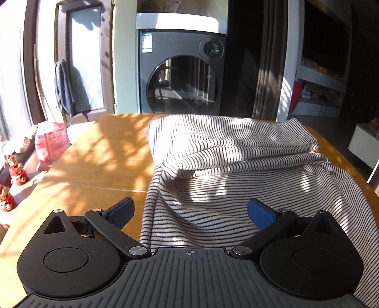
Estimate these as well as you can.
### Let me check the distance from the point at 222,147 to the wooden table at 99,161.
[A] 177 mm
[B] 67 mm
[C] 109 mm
A

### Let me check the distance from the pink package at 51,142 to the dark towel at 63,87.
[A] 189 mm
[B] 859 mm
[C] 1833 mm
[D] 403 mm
D

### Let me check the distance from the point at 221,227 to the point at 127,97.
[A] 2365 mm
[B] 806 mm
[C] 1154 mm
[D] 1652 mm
C

